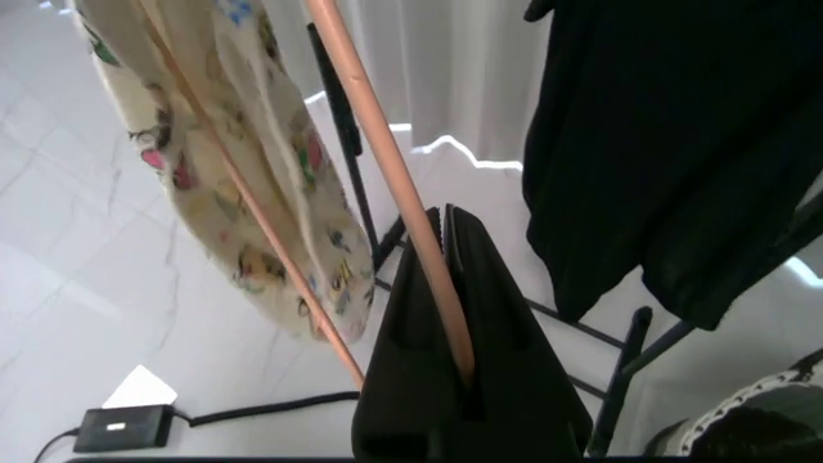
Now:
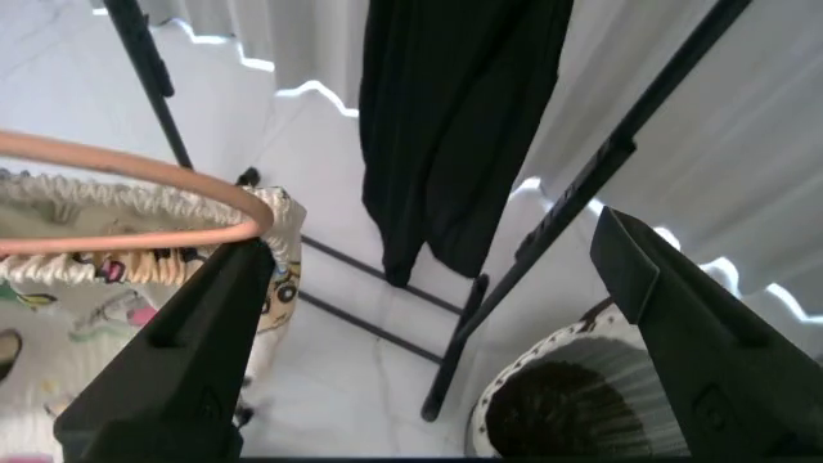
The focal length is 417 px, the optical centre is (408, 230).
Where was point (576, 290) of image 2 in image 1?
[758, 329]
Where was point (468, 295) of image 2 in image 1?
[629, 328]
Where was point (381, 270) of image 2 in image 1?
[535, 301]
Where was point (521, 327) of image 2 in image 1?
[694, 364]
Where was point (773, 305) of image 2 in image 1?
out of view
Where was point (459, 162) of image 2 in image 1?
[686, 225]
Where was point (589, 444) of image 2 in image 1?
out of view
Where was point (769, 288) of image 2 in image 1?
out of view
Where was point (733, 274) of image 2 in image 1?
out of view
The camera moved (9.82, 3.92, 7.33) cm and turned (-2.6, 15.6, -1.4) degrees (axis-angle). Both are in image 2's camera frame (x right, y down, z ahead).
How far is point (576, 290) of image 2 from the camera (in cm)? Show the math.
Same point in image 1: (758, 329)
Lens distortion: too large to triangulate
Estimated depth ≈ 119.5 cm
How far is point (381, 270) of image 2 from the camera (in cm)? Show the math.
Same point in image 1: (535, 301)
Lens distortion: small
Corrected for the turn = (535, 301) rotated by (2.6, -15.6, 1.4) degrees = (416, 281)
Parallax in x = 416 − 381 = 35 px
Pixels from centre = 416 − 408 = 8 px
Depth = (focal length × move right − pixels from centre × move ahead) / parallax = (417 × 9.82 − 8 × 7.33) / 35 = (4094.94 − 58.64) / 35 = 4036.3 / 35 = 115.3 cm
